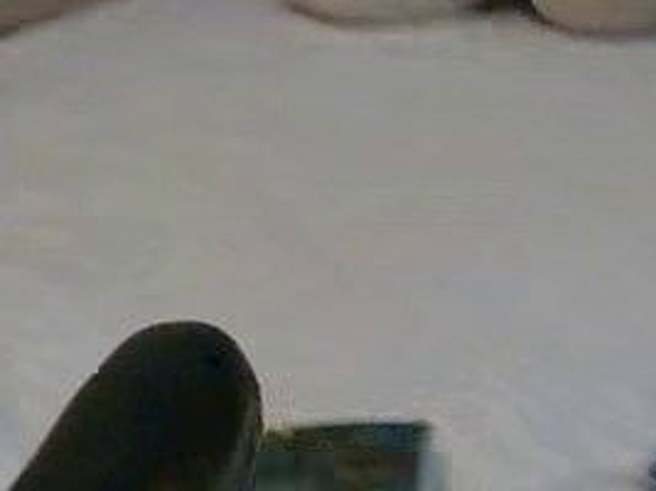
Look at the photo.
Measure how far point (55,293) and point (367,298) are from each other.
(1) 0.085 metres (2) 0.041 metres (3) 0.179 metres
(3) 0.179 metres
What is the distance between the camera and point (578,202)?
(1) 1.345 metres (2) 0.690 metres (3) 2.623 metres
(2) 0.690 metres
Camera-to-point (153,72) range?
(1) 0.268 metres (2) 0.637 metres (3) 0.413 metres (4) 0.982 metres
(4) 0.982 metres
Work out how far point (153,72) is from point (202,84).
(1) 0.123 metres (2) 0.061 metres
(2) 0.061 metres
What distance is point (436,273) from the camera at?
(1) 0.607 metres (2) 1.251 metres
(1) 0.607 metres
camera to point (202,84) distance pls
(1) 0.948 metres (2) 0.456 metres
(1) 0.948 metres
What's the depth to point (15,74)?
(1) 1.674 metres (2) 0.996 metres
(2) 0.996 metres
